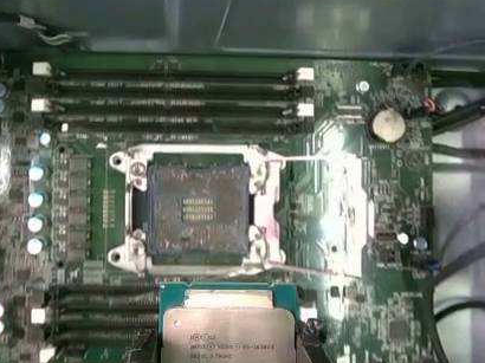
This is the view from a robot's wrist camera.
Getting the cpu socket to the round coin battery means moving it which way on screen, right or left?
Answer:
Right.
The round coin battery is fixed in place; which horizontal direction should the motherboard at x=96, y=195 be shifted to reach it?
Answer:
Right.
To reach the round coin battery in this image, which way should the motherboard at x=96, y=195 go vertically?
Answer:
Up.
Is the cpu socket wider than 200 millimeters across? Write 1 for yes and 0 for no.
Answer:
0
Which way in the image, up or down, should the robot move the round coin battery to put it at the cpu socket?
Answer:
Down.
